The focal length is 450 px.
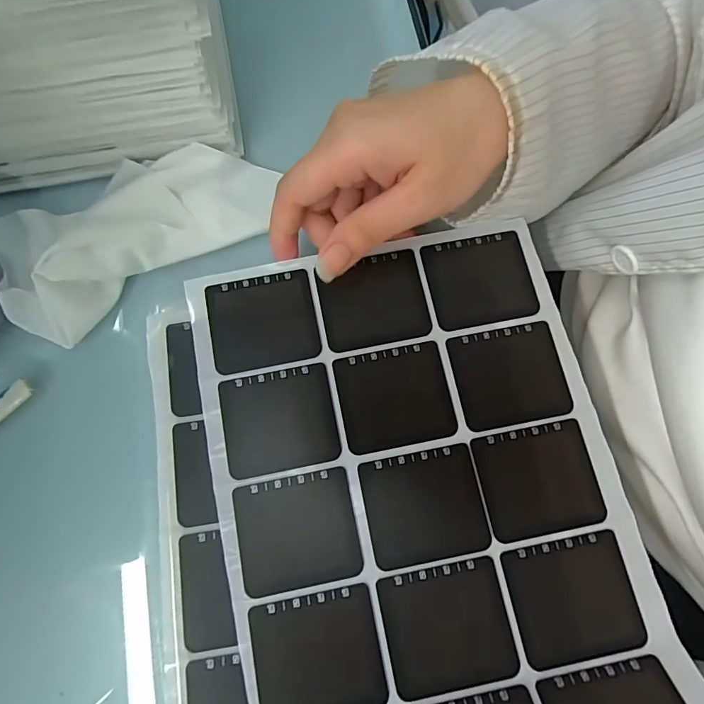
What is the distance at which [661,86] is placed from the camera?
263 millimetres

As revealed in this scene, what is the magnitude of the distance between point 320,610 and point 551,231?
0.848 feet

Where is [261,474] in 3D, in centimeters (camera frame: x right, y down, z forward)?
(-4.4, 5.9, 22.0)

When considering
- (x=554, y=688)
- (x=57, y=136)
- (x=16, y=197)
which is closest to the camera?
(x=554, y=688)

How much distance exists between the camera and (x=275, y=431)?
22.6 cm

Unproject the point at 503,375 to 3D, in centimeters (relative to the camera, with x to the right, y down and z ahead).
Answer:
(7.8, 1.2, 23.4)

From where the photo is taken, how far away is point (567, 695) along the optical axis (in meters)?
0.196

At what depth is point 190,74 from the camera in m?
0.221

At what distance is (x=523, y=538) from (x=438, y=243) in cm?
15.5

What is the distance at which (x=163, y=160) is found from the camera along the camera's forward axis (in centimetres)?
25.9

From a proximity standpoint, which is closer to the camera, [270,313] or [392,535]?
[392,535]

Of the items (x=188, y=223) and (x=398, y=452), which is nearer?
(x=398, y=452)

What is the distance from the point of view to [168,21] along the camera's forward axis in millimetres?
199

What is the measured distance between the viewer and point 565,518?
217mm

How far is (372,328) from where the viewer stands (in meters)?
0.239

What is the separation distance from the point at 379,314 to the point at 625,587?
0.171 m

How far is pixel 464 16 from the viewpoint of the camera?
2.035ft

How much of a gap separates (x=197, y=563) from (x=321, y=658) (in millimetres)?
70

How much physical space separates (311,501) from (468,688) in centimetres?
10.4

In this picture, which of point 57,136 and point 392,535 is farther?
point 57,136

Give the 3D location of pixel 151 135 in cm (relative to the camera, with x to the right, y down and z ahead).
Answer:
(-11.3, -12.3, 25.2)

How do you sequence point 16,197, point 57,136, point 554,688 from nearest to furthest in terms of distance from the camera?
point 554,688 → point 57,136 → point 16,197

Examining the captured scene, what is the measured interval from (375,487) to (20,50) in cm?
25.7
